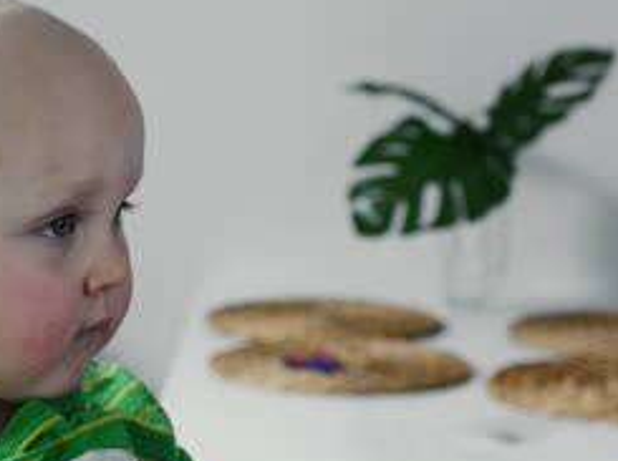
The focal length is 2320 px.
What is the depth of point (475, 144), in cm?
339.6
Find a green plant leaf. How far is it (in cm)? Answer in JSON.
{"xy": [422, 175], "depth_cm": 335.9}
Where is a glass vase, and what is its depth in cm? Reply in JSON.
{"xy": [478, 260], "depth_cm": 347.7}
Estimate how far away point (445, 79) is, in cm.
362.4
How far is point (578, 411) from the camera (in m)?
2.85
